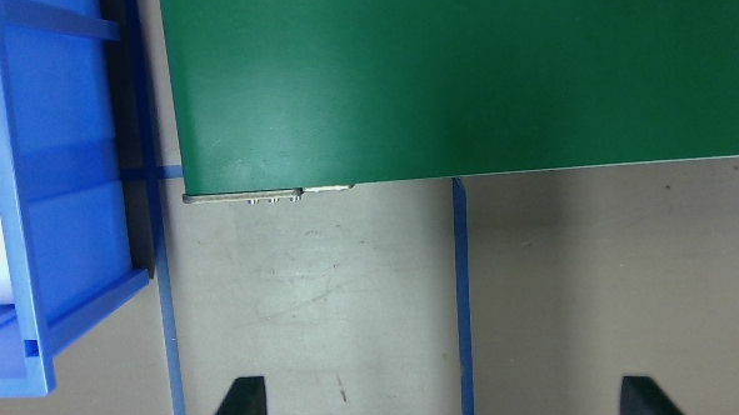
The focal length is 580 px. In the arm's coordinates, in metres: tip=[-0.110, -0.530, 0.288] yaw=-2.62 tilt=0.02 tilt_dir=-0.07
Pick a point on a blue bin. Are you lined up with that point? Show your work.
Blue bin: pixel (65, 253)
Where the gripper would land: (428, 214)
Gap right in the image ≈ -0.234 m
Gap up in the image ≈ -0.006 m
Image right, in the arm's axes = (cos(yaw), sin(yaw)) = (cos(-2.62), sin(-2.62)) = (-0.867, -0.498)
Image up, in the arm's axes = (-sin(yaw), cos(yaw)) = (0.498, -0.867)
Move = gap right × image right + gap up × image up = -0.234 × (-0.867, -0.498) + (-0.006) × (0.498, -0.867) = (0.200, 0.122) m
New position = tip + move = (-0.110, -0.530) + (0.200, 0.122) = (0.090, -0.408) m
Length of the move = √(0.200² + 0.122²) = 0.234 m
Lined up (within 0.02 m)? 0.234 ≥ 0.02, so no
